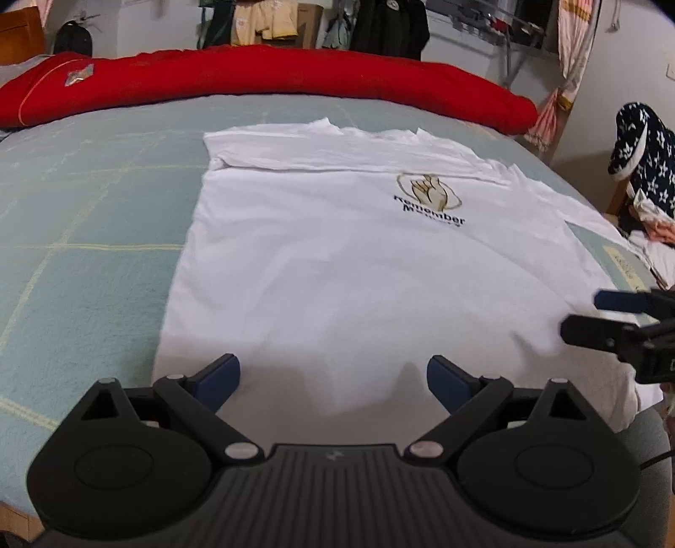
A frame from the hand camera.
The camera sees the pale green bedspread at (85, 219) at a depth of 22 cm.
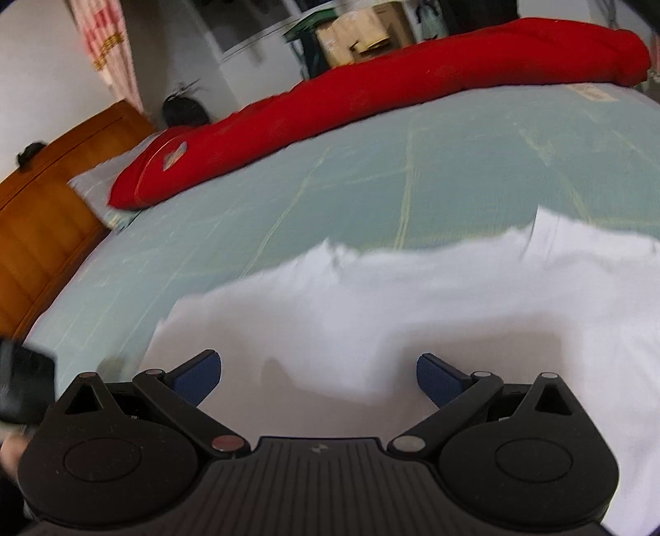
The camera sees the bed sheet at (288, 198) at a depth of 40 cm.
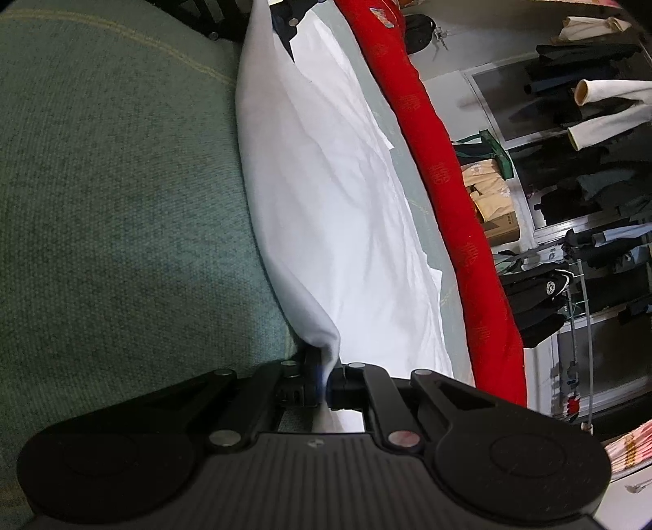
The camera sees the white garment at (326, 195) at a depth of 13 cm.
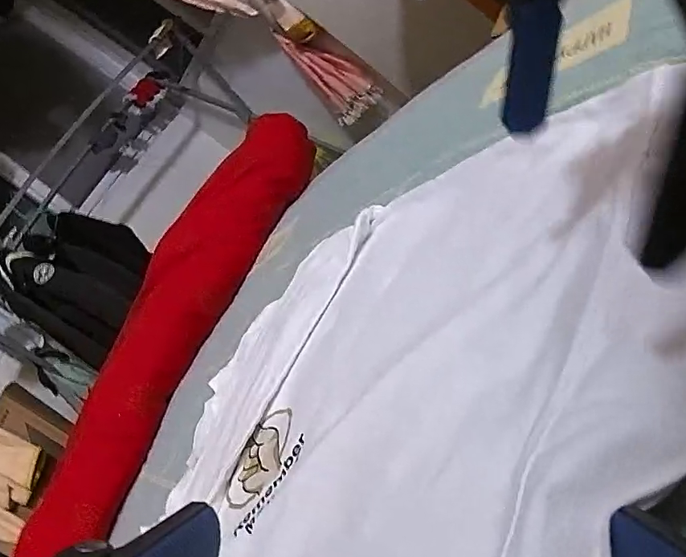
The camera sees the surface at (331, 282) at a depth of 46 cm.
